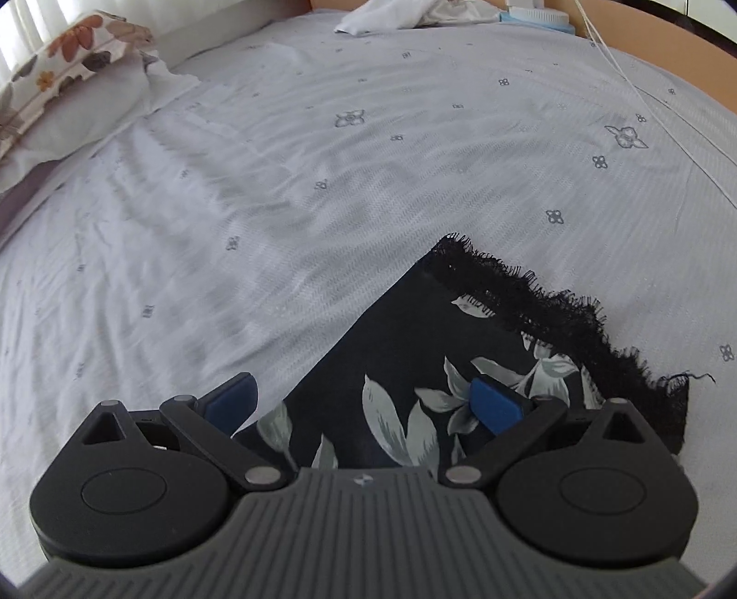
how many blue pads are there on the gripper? two blue pads
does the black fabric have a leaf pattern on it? yes, it does
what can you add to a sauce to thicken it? a cornstarch slurry
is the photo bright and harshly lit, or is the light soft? the light is soft and a bit dim, with no harsh shadows.
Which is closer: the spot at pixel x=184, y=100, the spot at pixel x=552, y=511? Pretty sure it's the spot at pixel x=552, y=511.
